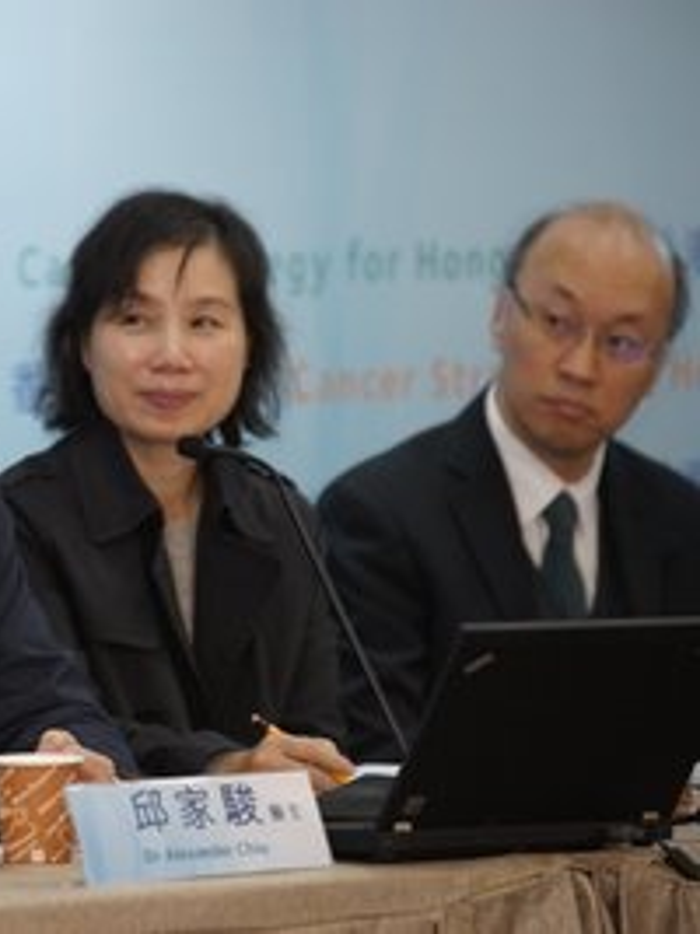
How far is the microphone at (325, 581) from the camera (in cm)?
685.0
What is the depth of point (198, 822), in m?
6.27
